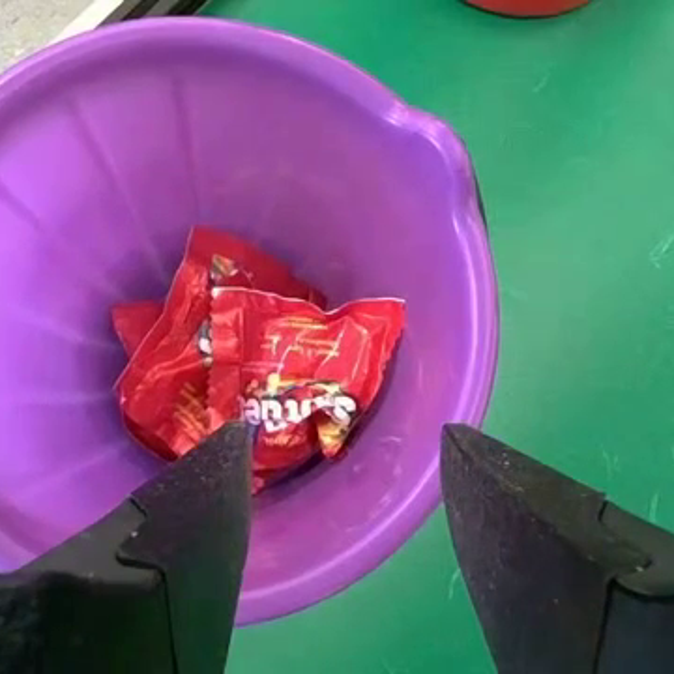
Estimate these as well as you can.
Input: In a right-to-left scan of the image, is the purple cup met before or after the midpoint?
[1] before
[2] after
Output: 2
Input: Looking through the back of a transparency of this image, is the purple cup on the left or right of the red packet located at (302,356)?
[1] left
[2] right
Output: 2
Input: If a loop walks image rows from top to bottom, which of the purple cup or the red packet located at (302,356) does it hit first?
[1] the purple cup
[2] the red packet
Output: 1
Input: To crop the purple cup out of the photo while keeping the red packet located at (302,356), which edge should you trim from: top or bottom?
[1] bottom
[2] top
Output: 2
